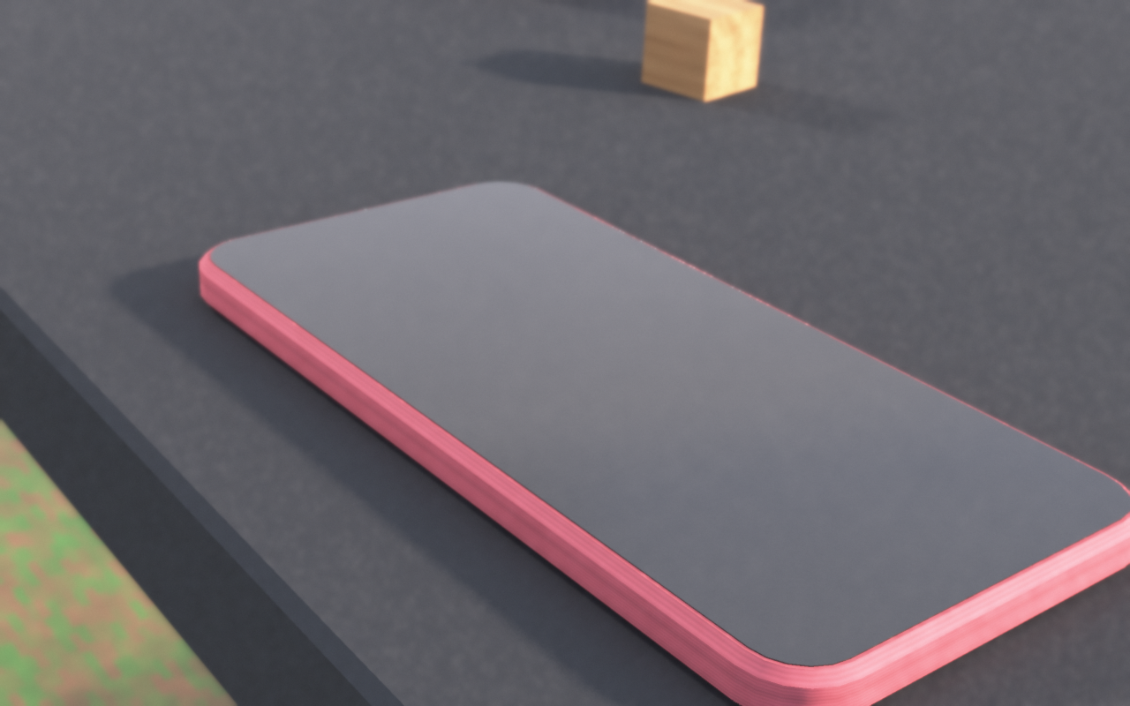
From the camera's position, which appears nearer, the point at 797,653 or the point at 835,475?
the point at 797,653

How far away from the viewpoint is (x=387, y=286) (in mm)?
277

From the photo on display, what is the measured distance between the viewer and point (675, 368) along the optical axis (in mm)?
254

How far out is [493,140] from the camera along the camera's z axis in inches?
14.61

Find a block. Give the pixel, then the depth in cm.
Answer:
(702, 46), 40.0 cm

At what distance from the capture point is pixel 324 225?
0.983ft

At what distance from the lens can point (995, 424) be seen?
0.24 metres

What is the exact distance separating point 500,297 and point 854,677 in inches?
4.25

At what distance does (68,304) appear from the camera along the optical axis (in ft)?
0.93

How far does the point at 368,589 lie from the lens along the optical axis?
0.692 ft

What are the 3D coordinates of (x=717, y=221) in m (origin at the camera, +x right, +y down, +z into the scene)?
(0.031, -0.027, 0.332)

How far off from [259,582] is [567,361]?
6.4cm

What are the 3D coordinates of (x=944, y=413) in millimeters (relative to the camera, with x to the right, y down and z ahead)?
(57, 9, 244)

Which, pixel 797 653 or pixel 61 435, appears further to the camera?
pixel 61 435

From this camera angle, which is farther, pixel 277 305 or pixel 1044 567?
pixel 277 305

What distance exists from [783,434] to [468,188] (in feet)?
0.35

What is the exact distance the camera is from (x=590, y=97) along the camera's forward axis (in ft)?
1.32

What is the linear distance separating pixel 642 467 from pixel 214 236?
0.12 metres
